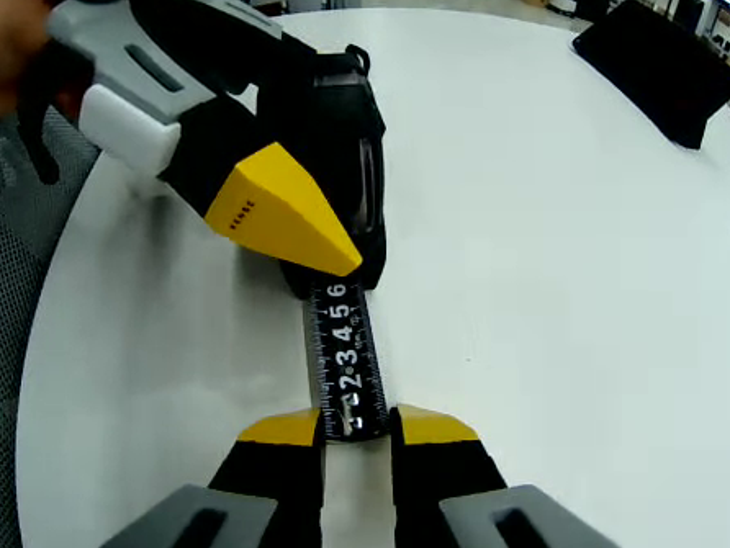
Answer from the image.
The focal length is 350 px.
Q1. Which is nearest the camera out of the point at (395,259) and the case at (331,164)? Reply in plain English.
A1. Of the point at (395,259) and the case at (331,164), the one in front from the camera's view is the case at (331,164).

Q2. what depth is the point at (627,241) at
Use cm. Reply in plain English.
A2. The point at (627,241) lies at roughly 17.6 centimetres from the camera.

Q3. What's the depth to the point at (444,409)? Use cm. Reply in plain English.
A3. The point at (444,409) appears at a camera distance of 13.0 centimetres.

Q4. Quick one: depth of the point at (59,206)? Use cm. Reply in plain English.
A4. Relative to the camera, the point at (59,206) sits at a depth of 18.8 centimetres.

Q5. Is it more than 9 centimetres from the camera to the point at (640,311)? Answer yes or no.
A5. Yes

